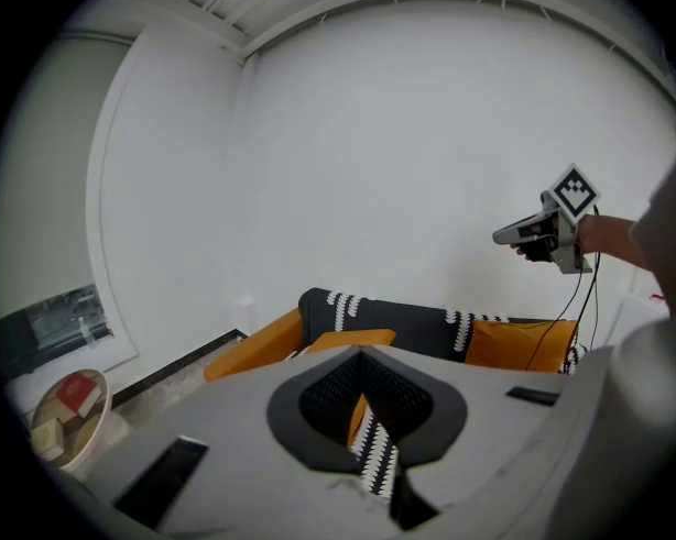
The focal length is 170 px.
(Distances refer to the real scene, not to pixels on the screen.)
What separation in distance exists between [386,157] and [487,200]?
47.0 cm

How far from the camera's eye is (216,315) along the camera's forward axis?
1.193 m

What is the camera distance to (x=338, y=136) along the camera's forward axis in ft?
2.296

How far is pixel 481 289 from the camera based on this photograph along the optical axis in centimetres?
57.3

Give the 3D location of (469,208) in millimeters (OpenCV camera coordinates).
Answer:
(532, -250, 534)

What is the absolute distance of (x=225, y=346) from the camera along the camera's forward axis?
121.8 centimetres

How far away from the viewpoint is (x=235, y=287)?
1.271 meters

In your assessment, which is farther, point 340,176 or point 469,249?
point 340,176

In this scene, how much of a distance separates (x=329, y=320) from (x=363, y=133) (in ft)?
3.090

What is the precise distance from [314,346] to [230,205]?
3.978ft

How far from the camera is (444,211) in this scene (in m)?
0.584

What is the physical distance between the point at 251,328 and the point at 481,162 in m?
1.796

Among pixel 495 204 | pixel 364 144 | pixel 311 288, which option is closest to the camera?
pixel 495 204

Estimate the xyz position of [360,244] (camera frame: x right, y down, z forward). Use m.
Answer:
(0.107, -0.121, 0.774)

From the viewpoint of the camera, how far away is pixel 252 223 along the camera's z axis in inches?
41.89

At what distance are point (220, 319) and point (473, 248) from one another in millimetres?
1765

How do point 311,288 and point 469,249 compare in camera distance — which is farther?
point 311,288

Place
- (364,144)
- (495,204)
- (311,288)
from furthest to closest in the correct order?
1. (311,288)
2. (364,144)
3. (495,204)

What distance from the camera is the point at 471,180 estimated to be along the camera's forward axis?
502 millimetres

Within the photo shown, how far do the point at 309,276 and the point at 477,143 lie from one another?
3.437 ft

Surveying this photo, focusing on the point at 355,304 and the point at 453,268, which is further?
the point at 355,304

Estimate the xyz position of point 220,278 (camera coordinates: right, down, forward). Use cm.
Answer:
(-96.5, 7.7, 122.4)

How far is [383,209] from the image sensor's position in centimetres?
69.3
